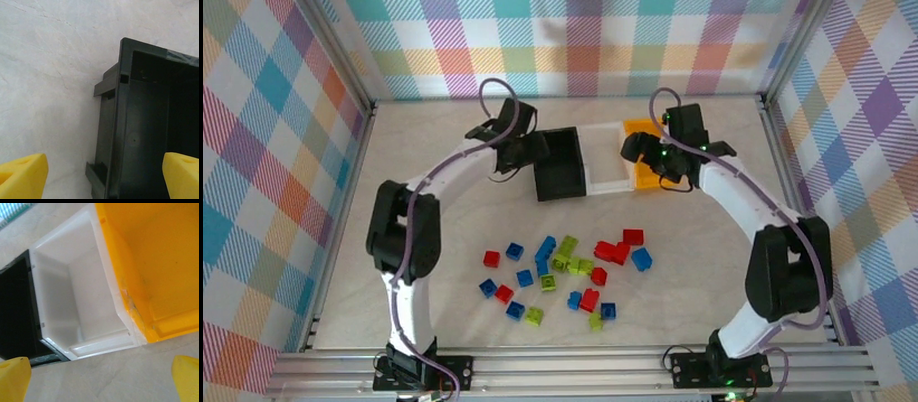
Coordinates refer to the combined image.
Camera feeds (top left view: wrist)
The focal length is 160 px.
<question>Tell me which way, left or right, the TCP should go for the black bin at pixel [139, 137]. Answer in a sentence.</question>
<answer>With respect to the fingers, the black bin at pixel [139, 137] is located on the right.</answer>
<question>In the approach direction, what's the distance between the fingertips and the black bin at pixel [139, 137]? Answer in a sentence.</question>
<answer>Ignoring sideways offset, the black bin at pixel [139, 137] is ahead of the fingertips along the approach axis by 100 millimetres.</answer>
